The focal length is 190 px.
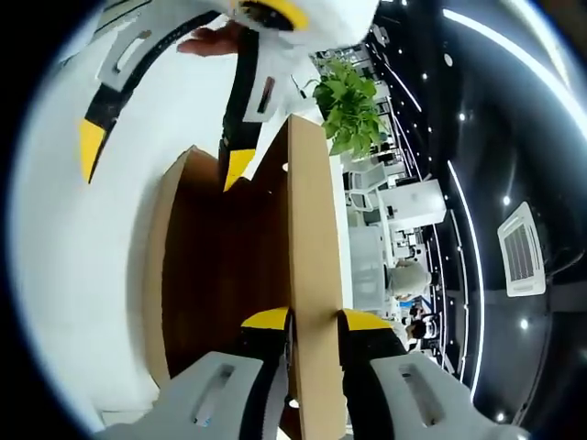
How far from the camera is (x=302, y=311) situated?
10.9 cm

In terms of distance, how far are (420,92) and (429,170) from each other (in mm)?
2267

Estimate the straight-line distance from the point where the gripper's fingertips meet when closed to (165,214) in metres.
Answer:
0.177

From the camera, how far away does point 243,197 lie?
0.281 meters

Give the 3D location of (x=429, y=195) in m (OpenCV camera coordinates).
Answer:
(3.412, -0.799, 4.484)

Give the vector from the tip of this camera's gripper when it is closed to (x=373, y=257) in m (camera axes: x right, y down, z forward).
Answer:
(0.345, 0.111, 0.823)

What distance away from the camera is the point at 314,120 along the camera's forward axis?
574 mm

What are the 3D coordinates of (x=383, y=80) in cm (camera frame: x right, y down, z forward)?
(269.1, -493.4, 484.0)

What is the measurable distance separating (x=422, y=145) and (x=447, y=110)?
1.739 m

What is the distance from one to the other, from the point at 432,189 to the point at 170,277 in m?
5.741

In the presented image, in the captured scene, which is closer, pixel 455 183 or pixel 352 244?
pixel 352 244

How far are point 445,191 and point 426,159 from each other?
3.663 ft

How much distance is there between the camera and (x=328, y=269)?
0.127 metres

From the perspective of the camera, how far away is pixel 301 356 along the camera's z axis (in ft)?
0.322

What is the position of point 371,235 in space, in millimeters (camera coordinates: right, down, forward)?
(358, 54, 995)

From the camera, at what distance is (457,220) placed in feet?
12.369

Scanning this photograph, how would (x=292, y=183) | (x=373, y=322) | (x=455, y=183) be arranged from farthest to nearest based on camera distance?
(x=455, y=183)
(x=292, y=183)
(x=373, y=322)

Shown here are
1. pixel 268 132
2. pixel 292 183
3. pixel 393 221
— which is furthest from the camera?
pixel 393 221

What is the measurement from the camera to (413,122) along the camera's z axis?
179.78 inches

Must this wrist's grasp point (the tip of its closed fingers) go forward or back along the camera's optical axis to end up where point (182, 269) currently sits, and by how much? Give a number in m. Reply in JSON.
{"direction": "forward", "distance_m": 0.110}

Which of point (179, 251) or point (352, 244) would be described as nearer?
point (179, 251)

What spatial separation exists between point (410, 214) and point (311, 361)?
5.361 meters

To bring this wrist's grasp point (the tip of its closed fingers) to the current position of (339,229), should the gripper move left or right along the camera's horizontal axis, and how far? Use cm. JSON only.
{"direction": "right", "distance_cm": 14.8}

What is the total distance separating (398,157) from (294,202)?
6046 millimetres

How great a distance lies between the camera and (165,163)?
23.3cm

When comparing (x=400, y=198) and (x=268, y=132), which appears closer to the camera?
(x=268, y=132)

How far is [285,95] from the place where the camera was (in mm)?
645
